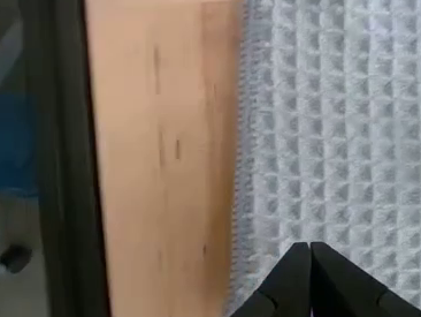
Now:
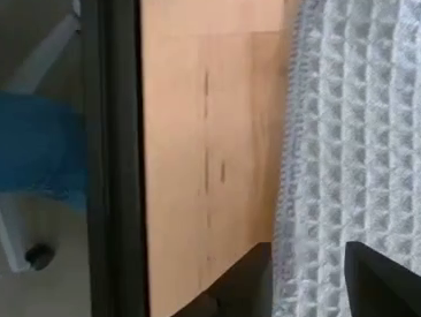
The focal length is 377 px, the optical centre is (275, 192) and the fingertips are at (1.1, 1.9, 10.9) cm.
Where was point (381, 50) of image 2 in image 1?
[333, 17]
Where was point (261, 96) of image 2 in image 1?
[214, 68]
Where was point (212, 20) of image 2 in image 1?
out of view
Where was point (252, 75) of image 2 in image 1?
[204, 46]
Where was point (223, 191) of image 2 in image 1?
[179, 169]
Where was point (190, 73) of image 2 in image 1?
[139, 47]
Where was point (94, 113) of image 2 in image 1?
[43, 104]
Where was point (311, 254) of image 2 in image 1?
[272, 230]
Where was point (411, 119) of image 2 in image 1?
[366, 87]
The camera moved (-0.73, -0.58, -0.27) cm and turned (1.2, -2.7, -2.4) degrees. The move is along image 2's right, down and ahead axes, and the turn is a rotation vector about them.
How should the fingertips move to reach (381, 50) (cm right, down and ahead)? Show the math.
Same point in image 1: (333, 17)
Lens distortion: small
With the camera's turn undone = (333, 17) rotated by (-1.2, 2.7, 2.4) degrees = (358, 28)
Parallax in x = 358 - 381 = -23 px
Pixels from centre = 358 - 275 = 83 px
Depth = (focal length * move right - pixels from centre * move ahead) / parallax = (377 * (-0.73) - 83 * (-0.27)) / (-23) = (-275.21 - (-22.41)) / (-23) = -252.8 / (-23) = 11.0 cm
Right of the camera = (x - centre x) * depth / focal length = (381 - 275) * 11.0 / 377 = 3.1 cm
Down from the camera = (y - centre y) * depth / focal length = (50 - 192) * 11.0 / 377 = -4.1 cm
Offset = (right, down, depth) - fingertips = (3.1, -4.1, 11.0) - (1.1, 1.9, 10.9) = (2.0, -6.0, 0.1) cm
Would the fingertips close on that exact spot? no
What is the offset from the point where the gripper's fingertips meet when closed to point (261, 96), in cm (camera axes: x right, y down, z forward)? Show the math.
Same point in image 1: (214, 68)
Lens distortion: small
With the camera's turn undone = (214, 68) rotated by (-1.2, 2.7, 2.4) degrees = (237, 75)
Parallax in x = 237 - 261 = -24 px
Pixels from centre = 237 - 275 = -38 px
Depth = (focal length * move right - pixels from centre * move ahead) / parallax = (377 * (-0.73) - (-38) * (-0.27)) / (-24) = (-275.21 - 10.26) / (-24) = -285.47 / (-24) = 11.9 cm
Right of the camera = (x - centre x) * depth / focal length = (261 - 275) * 11.9 / 377 = -0.4 cm
Down from the camera = (y - centre y) * depth / focal length = (96 - 192) * 11.9 / 377 = -3.0 cm
Offset = (right, down, depth) - fingertips = (-0.4, -3.0, 11.9) - (1.1, 1.9, 10.9) = (-1.5, -4.9, 1.0) cm
Would the fingertips close on that exact spot? no
